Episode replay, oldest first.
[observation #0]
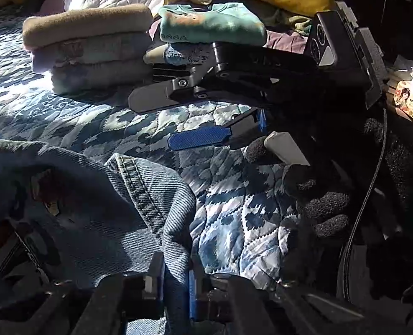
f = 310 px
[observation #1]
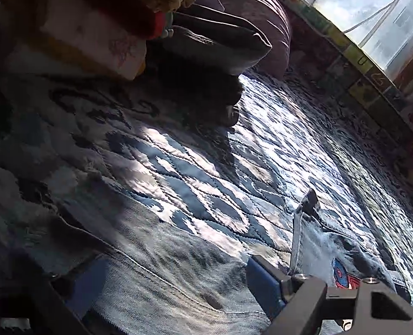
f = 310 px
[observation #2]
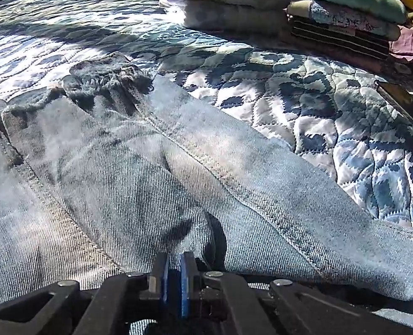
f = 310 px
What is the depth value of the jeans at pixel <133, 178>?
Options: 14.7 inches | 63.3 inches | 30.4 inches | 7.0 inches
7.0 inches

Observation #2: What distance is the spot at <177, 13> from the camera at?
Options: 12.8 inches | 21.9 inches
21.9 inches

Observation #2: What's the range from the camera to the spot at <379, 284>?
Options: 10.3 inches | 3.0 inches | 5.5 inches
5.5 inches

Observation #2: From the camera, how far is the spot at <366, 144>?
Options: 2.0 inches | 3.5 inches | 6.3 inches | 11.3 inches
11.3 inches

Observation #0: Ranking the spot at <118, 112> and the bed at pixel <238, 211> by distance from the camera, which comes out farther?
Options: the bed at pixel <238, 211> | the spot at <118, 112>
the spot at <118, 112>

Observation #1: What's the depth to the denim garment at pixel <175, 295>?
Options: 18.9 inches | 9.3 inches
9.3 inches

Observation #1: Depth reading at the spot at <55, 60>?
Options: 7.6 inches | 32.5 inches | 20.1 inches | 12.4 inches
12.4 inches

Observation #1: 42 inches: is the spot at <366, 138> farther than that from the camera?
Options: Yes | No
Yes

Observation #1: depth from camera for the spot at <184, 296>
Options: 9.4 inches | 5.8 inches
9.4 inches

